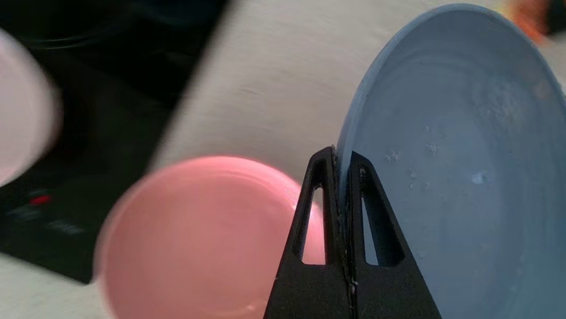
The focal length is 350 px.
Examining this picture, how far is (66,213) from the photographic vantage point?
0.311m

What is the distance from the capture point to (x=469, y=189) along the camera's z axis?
0.193m

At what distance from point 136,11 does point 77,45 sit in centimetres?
5.6

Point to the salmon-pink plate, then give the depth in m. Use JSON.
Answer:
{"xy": [200, 252], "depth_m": 0.333}

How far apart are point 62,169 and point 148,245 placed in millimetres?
97

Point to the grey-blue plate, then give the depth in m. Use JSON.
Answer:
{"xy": [472, 193], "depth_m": 0.194}

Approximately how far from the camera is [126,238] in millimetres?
307

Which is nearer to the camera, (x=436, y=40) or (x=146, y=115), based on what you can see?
(x=436, y=40)

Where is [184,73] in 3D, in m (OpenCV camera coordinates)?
(-0.086, -0.075, 0.315)

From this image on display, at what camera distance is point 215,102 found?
1.057 ft

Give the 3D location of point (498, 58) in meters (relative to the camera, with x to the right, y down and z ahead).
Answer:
(0.118, -0.056, 0.185)

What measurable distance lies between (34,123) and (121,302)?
0.159 meters

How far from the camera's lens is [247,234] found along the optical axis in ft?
1.107

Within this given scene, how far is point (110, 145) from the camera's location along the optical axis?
31.2 centimetres

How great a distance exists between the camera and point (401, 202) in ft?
0.562

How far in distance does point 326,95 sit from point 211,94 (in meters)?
0.108

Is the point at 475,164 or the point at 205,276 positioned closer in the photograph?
the point at 475,164

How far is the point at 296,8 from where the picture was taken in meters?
0.324
